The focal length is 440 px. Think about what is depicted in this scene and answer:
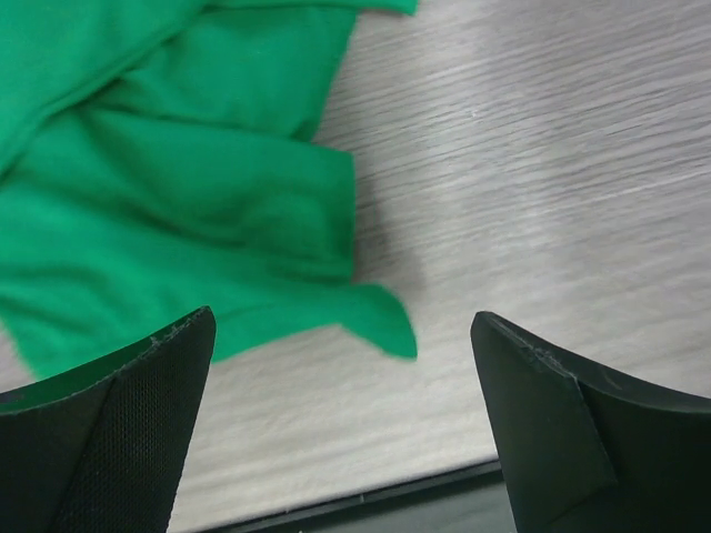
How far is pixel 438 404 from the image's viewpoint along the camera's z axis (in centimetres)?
20.4

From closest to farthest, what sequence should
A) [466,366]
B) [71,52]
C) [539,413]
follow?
[539,413]
[71,52]
[466,366]

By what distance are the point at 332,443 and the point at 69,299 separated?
0.131 meters

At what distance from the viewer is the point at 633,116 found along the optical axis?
16.9cm

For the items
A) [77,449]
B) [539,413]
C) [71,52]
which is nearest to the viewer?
[77,449]

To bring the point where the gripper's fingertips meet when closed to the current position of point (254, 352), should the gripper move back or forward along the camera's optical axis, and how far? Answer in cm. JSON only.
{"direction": "forward", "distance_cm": 4.3}

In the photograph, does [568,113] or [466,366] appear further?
[466,366]

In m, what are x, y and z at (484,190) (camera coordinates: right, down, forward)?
(0.052, -0.032, 0.175)

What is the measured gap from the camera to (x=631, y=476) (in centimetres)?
6.9

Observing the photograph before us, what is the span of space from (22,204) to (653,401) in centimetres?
19.6

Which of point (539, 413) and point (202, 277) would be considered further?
point (202, 277)

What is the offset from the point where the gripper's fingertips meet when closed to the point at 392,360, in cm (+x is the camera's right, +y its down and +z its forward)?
(2.0, 2.3, 4.7)

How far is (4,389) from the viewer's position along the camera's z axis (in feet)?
0.633

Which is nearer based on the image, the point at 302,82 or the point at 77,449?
the point at 77,449

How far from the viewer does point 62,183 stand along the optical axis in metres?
0.148

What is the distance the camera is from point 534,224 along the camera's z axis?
18.0cm

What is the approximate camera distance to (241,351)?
0.622 ft

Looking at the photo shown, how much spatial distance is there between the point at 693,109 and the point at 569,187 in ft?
0.179

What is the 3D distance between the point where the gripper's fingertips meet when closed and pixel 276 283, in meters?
0.034

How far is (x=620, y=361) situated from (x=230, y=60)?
207 mm

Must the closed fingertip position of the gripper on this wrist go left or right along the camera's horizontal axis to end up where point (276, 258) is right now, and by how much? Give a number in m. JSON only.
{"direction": "left", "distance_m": 0.027}

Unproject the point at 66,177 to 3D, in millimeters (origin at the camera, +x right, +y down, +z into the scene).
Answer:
(-99, -31, 147)

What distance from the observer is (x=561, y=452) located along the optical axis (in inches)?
3.59

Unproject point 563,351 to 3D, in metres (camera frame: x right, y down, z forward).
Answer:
(0.051, 0.020, 0.107)

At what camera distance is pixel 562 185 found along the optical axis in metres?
0.176

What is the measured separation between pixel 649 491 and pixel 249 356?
6.18 inches

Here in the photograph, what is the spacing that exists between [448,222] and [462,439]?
0.107m
